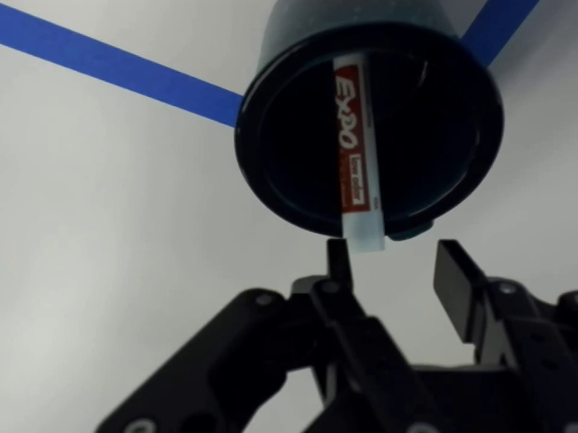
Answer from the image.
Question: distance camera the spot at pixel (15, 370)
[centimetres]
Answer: 53.7 centimetres

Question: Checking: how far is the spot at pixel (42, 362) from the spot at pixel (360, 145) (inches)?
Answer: 19.5 inches

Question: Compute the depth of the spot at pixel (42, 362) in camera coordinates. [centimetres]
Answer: 52.0 centimetres

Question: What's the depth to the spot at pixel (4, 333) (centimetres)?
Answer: 47.3 centimetres

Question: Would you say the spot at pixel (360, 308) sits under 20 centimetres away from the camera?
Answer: Yes

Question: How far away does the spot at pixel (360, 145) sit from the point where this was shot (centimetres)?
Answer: 19.0 centimetres

